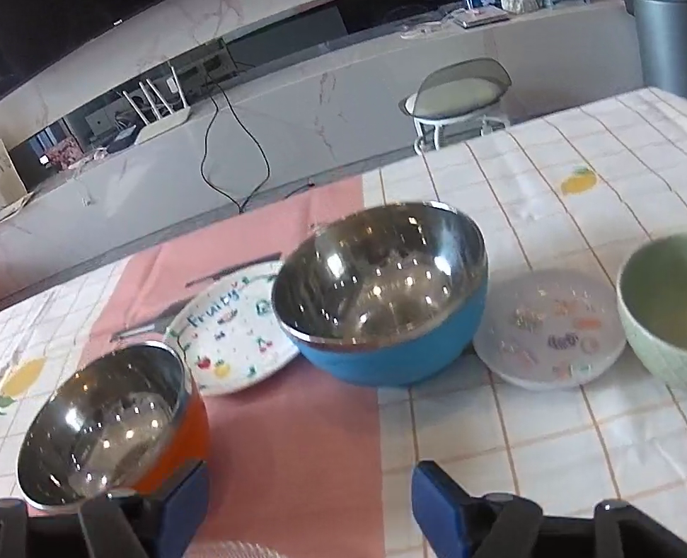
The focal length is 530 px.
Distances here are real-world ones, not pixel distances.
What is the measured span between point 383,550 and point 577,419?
0.12m

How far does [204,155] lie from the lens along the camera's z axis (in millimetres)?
1538

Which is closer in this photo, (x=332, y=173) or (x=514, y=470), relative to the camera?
(x=514, y=470)

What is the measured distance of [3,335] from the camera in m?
0.58

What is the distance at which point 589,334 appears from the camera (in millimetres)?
288

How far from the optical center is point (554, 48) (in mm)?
1314

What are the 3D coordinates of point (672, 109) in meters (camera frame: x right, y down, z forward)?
(0.353, -0.193, 0.471)

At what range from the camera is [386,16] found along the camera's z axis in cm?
154.1

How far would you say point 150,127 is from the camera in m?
1.58

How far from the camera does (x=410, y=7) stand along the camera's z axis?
5.006ft

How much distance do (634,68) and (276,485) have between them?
5.139 feet

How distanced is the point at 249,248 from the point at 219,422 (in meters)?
0.21

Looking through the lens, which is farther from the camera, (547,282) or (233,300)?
(233,300)

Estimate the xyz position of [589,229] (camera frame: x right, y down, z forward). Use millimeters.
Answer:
(182, -41, 364)

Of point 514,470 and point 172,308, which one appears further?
point 172,308

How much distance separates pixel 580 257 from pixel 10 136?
6.741ft

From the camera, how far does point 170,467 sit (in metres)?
0.24

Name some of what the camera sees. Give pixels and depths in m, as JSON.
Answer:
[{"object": "small white plate", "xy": [550, 328], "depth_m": 0.302}, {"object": "desk", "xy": [674, 469], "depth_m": 0.206}]
